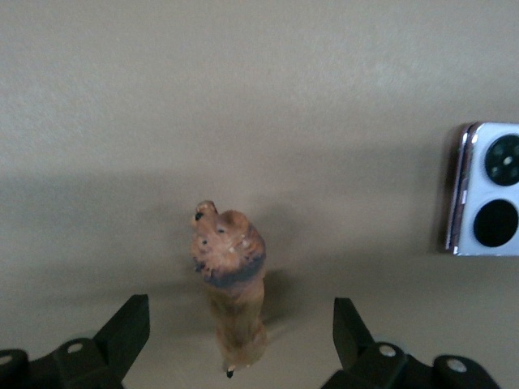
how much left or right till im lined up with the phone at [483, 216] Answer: Right by 5.8 inches
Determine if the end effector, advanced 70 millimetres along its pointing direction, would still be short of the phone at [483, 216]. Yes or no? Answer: No
